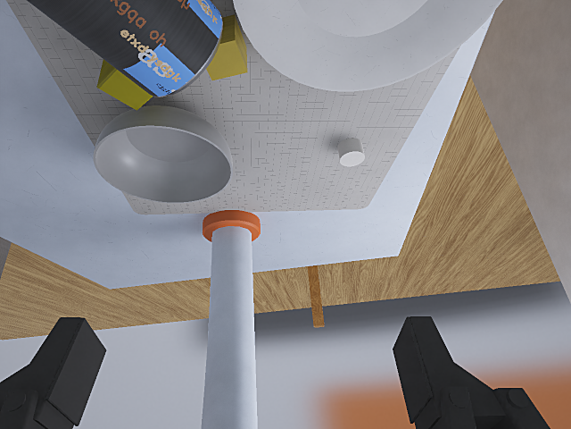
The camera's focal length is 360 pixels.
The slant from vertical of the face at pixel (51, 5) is 70 degrees.
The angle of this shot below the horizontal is 28 degrees.
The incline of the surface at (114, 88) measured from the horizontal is 0 degrees.
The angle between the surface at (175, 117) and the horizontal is 81 degrees.
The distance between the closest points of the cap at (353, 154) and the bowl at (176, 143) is 4.8 inches.
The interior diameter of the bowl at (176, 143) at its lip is 5.0 inches.
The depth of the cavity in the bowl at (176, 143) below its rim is 1.6 inches.
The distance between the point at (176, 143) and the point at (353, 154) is 7.6 inches.
